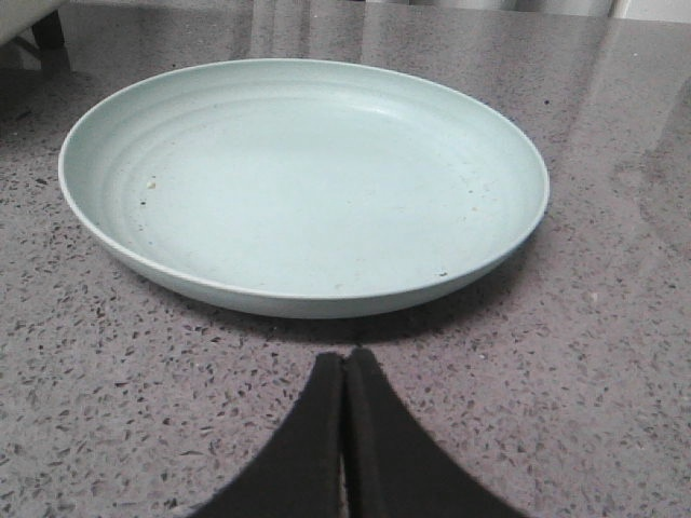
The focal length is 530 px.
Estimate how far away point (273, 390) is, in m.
0.17
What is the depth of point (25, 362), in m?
0.17
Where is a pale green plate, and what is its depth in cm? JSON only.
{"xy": [303, 178], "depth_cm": 25.9}
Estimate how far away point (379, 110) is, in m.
0.31
